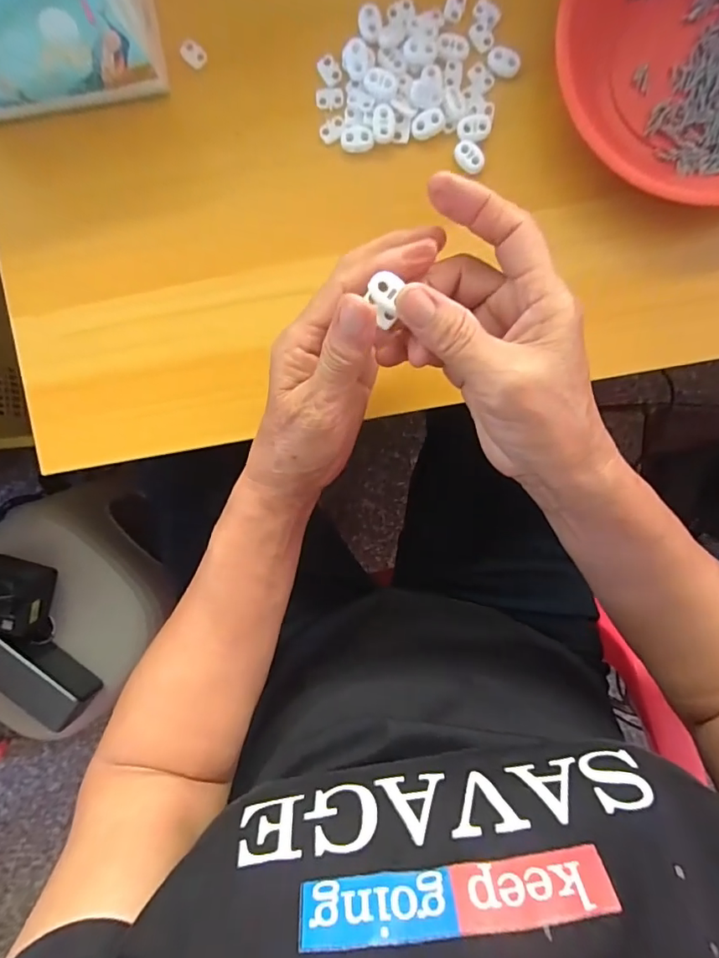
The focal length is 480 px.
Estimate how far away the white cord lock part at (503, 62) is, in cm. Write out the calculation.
Endpoints: (486, 62), (520, 62)
Actual size ≈ 2.3 cm
Size in pixels = 520 - 486 = 34 px
Distance from the camera = focal length * actual size / size in pixels = 480 * 2.3 / 34 = 32.5 cm
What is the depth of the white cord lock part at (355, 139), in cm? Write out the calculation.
Endpoints: (340, 140), (374, 140)
Actual size ≈ 2.3 cm
Size in pixels = 374 - 340 = 34 px
Distance from the camera = focal length * actual size / size in pixels = 480 * 2.3 / 34 = 32.5 cm
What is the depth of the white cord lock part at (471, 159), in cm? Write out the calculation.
Endpoints: (469, 140), (469, 175)
Actual size ≈ 2.4 cm
Size in pixels = 175 - 140 = 35 px
Distance from the camera = focal length * actual size / size in pixels = 480 * 2.4 / 35 = 32.9 cm
